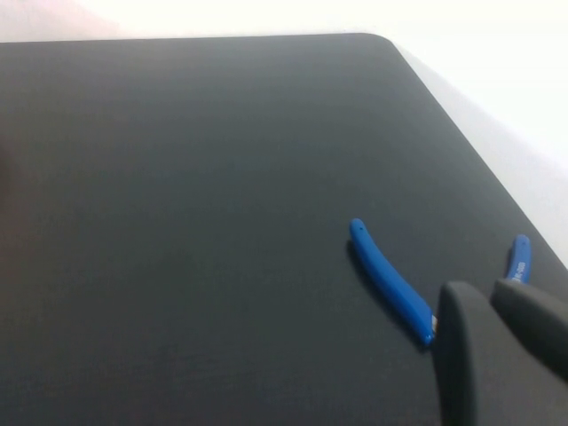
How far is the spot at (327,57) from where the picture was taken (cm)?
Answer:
Close to 49.3cm.
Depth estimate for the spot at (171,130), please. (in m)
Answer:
I'd say 0.373m.
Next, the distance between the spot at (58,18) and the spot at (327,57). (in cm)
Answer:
It's about 26.5cm.
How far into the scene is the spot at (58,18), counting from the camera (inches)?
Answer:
Estimated at 20.6in.
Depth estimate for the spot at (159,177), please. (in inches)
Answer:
About 13.0in.
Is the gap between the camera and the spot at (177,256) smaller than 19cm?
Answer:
no
